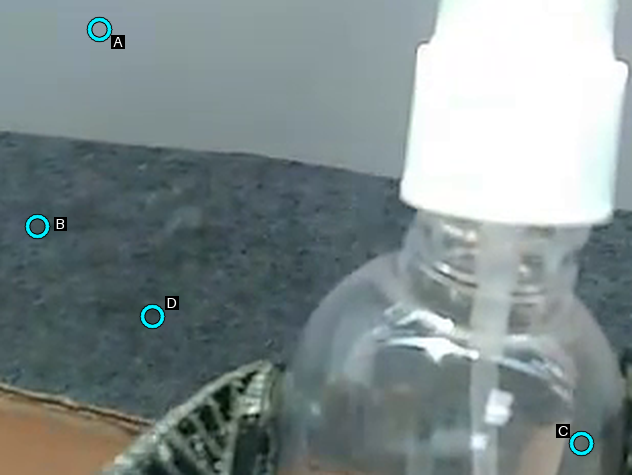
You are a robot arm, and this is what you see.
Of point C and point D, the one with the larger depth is point D.
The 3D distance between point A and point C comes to 21.0 cm.
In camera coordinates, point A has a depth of 27.3 cm.
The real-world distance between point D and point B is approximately 5.1 cm.
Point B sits 26.6 cm from the camera.
